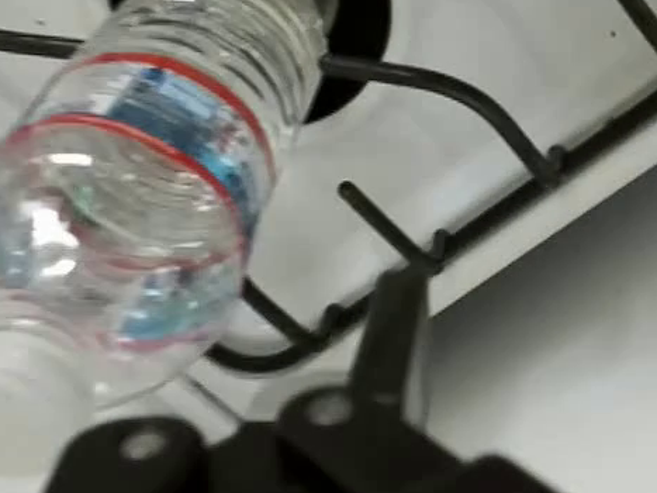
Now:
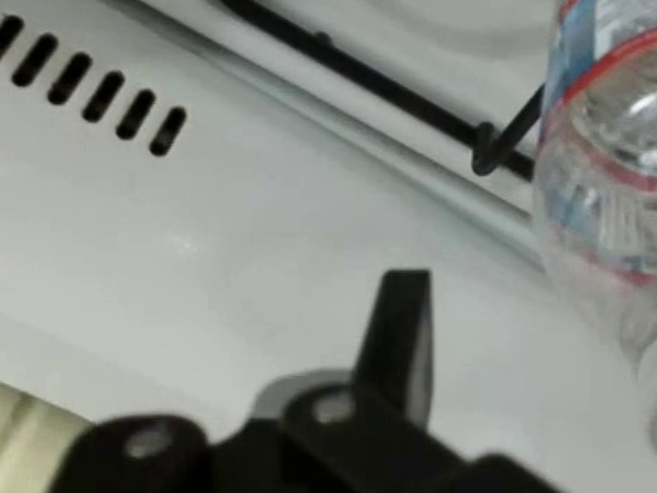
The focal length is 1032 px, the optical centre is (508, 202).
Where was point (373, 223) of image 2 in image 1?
out of view
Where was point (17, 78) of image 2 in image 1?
out of view
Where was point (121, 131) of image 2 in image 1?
out of view
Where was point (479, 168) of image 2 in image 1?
hidden
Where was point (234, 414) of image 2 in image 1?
out of view
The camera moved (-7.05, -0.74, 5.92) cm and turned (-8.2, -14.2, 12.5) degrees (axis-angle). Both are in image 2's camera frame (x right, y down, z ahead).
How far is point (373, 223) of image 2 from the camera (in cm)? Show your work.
In image 1: out of view, so can't triangulate
Estimated depth ~ 35.0 cm
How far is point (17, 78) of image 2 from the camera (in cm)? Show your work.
In image 1: out of view, so can't triangulate
Estimated depth ~ 31.1 cm
